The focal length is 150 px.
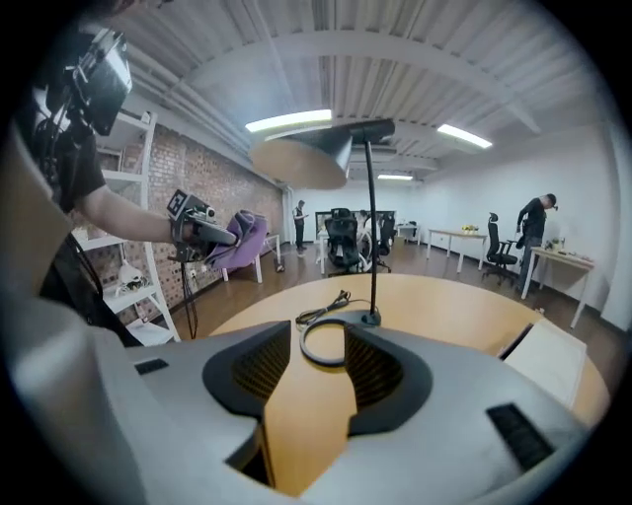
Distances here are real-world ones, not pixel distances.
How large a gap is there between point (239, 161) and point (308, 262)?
2782mm

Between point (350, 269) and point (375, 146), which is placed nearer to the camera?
point (350, 269)

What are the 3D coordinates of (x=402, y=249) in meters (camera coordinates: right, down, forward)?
(2.576, 0.010, 4.208)

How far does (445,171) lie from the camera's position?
3114 mm

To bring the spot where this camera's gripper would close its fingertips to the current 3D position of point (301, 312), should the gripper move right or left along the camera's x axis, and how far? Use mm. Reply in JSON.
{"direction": "left", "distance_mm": 41}

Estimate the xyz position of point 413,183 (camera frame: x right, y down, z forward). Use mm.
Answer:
(3433, -2349, 4602)

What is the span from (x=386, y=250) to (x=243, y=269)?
2918mm

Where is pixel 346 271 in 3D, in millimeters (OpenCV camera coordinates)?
(439, 363, 2306)

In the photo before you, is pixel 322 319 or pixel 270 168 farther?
pixel 322 319

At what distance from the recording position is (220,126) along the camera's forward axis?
1.628 m

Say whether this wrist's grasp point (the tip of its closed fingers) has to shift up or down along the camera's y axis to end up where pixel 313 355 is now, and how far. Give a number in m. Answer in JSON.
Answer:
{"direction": "down", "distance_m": 0.152}

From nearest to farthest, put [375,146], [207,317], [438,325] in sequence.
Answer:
1. [438,325]
2. [207,317]
3. [375,146]

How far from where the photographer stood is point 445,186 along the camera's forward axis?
324.7cm

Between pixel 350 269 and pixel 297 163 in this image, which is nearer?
pixel 297 163

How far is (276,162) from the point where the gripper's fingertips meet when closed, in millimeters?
216

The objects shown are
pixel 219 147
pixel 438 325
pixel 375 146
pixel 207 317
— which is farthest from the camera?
pixel 375 146

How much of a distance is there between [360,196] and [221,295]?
513.2 centimetres

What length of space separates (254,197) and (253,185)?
0.321m

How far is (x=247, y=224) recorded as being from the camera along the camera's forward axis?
0.894 ft

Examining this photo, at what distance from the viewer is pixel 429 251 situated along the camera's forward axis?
121.27 inches

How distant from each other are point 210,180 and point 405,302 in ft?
9.737

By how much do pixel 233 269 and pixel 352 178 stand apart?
190.40 inches

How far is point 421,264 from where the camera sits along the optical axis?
278.8cm

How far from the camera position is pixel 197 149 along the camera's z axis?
5.452ft

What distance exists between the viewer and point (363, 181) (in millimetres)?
5063

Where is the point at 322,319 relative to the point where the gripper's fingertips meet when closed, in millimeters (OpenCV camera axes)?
(17, 124, 246)

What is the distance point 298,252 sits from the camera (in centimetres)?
445.0
